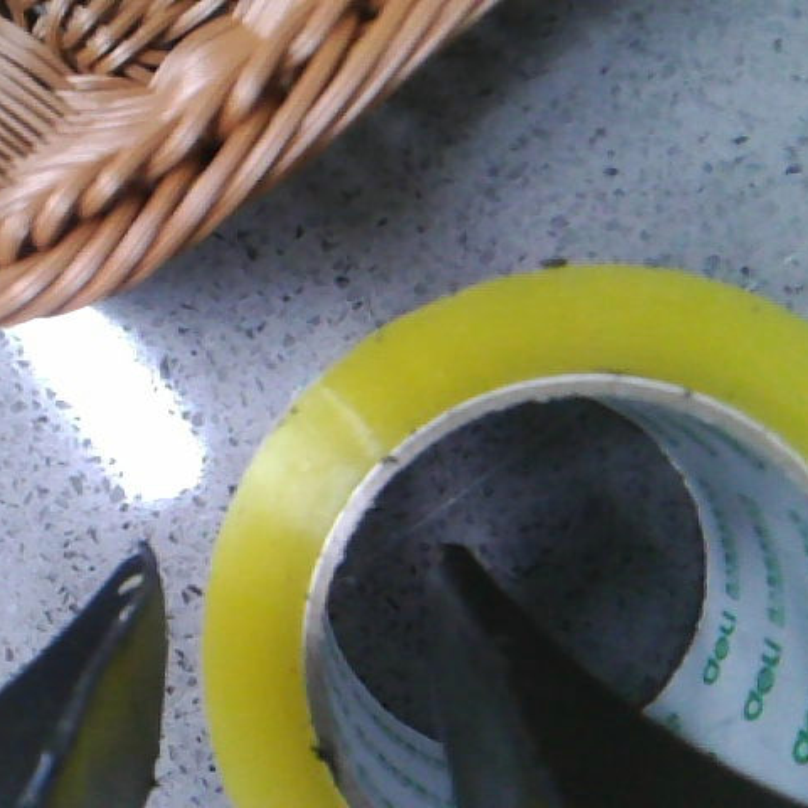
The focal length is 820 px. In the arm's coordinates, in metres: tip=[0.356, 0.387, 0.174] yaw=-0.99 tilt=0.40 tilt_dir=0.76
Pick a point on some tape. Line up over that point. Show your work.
Tape: at (689, 354)
Going straight down, the gripper lands at: (290, 610)
Offset right in the image: about 0.052 m
Offset up in the image: about 0.034 m
Image right, in the arm's axes = (cos(yaw), sin(yaw)) = (cos(-0.99), sin(-0.99)) = (0.549, -0.836)
Image up, in the arm's axes = (-sin(yaw), cos(yaw)) = (0.836, 0.549)
Move = offset right * image right + offset up * image up = 0.052 * (0.549, -0.836) + 0.034 * (0.836, 0.549) = (0.057, -0.025) m
Goal = tip + move = (0.356, 0.387) + (0.057, -0.025) = (0.413, 0.362) m
Length of the move = sqrt(0.057^2 + (-0.025)^2) = 0.062 m
Already lined up (within 0.02 m)? 0.062 >= 0.02, so no
